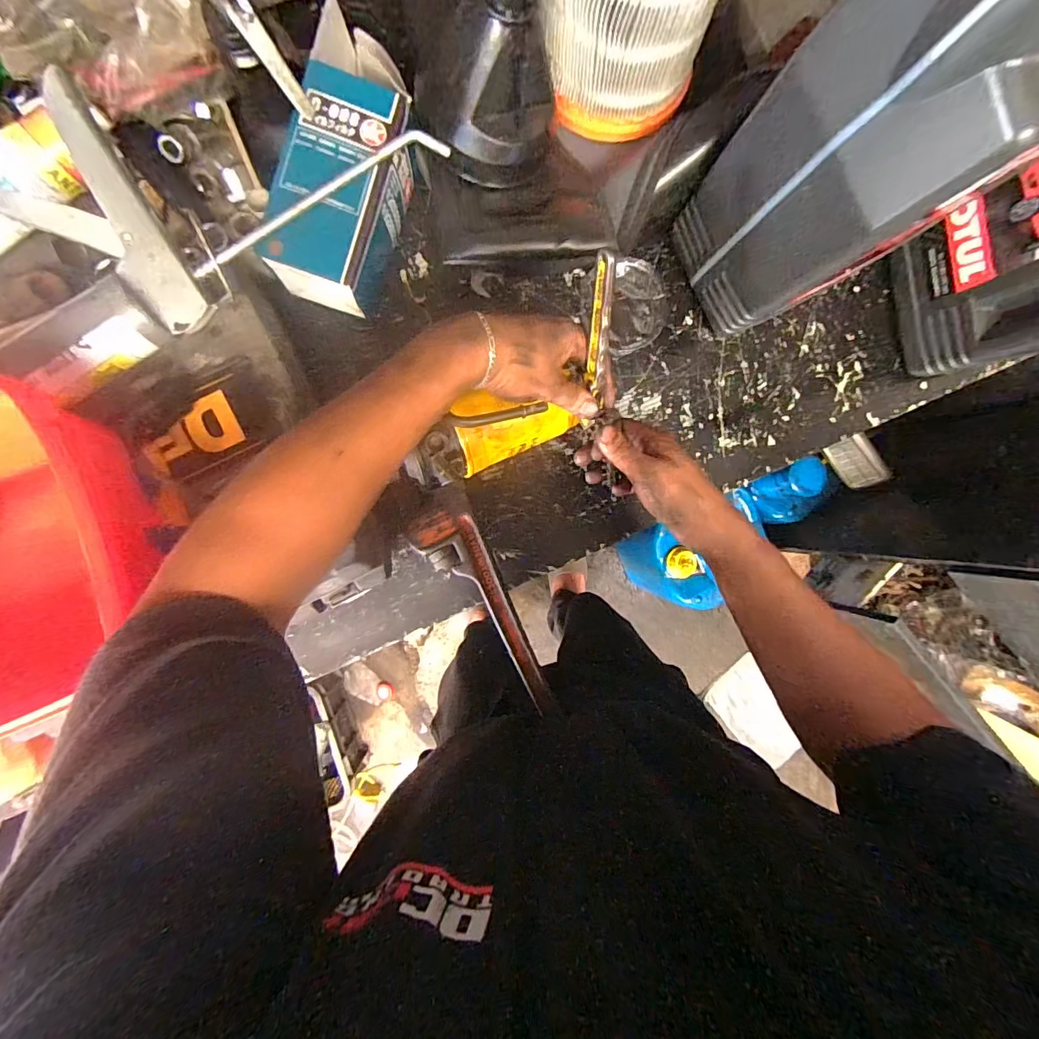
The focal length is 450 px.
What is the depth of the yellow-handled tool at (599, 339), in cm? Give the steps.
Edges: (603, 251), (599, 408)
Actual size parallel to the image plane ≈ 12.2 cm
Apparent size = √((603 - 599)² + (408 - 251)²) = 157 px
Depth = focal length × actual size / apparent size = 450 × 12.2 / 157 = 35.0 cm
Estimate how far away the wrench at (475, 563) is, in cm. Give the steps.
Edges: (414, 522), (555, 705)
Actual size parallel to the image plane ≈ 24.0 cm
Apparent size = √((555 - 414)² + (705 - 522)²) = 231 px
Depth = focal length × actual size / apparent size = 450 × 24.0 / 231 = 46.8 cm
